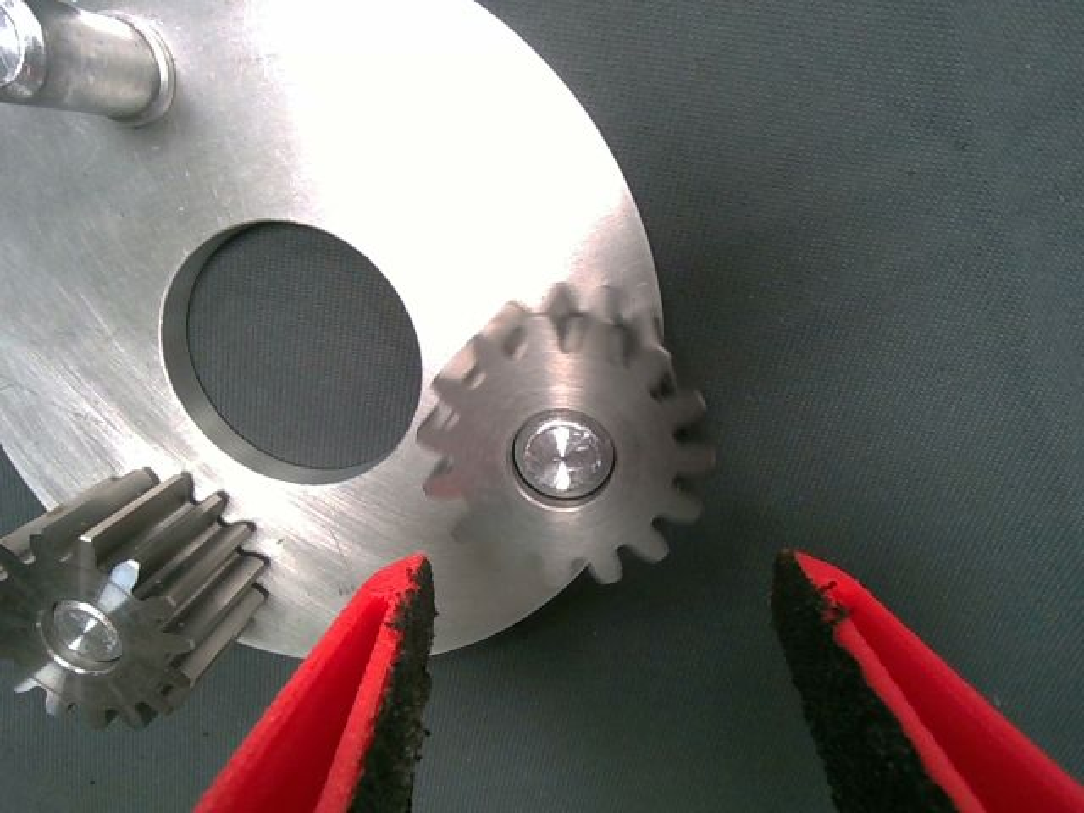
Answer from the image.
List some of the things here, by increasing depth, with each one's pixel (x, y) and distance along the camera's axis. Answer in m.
metal spur gear: [559, 427], 0.094 m
round metal plate: [427, 138], 0.105 m
metal spur gear: [116, 600], 0.109 m

